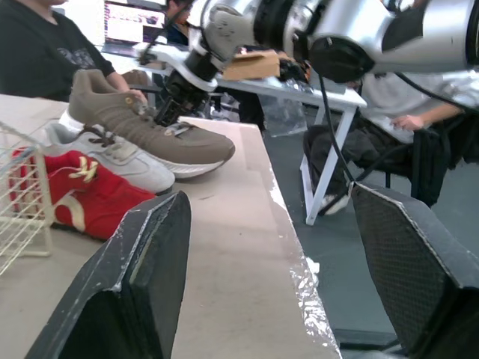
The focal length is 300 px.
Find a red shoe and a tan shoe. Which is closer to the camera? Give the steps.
Red shoe: pixel (92, 198), depth ≈ 28.6 cm
Tan shoe: pixel (191, 151), depth ≈ 39.0 cm
Depths: 28.6 < 39.0
Answer: red shoe
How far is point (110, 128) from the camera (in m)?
0.40
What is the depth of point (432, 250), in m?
0.06
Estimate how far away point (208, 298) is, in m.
0.26
